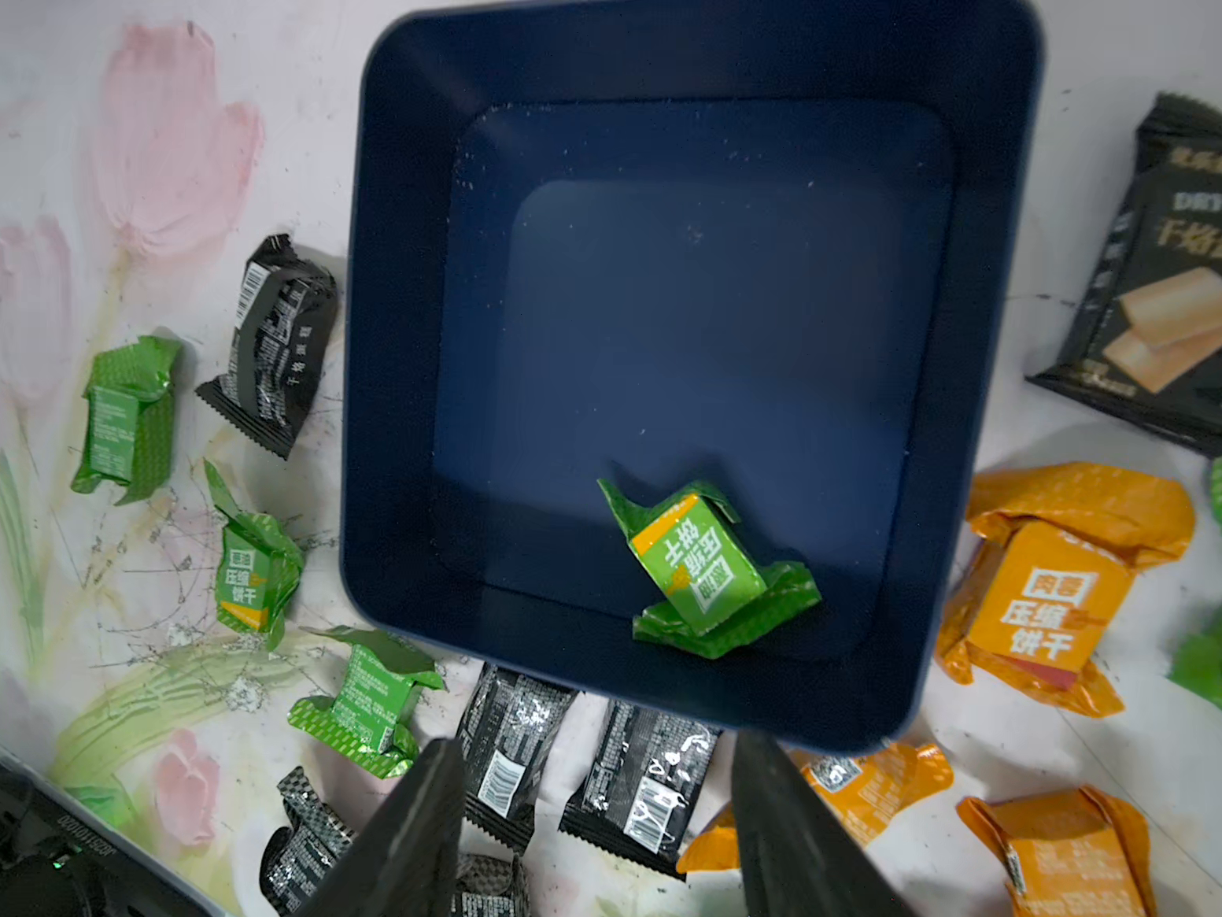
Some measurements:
nearest to cam (the green packet @ (x=131, y=391)|the black packet @ (x=262, y=395)) = black packet
physical length of the black packet @ (x=262, y=395) (cm) = 7.9
camera-to-orange packet @ (x=876, y=785) distance (cm) = 17.2
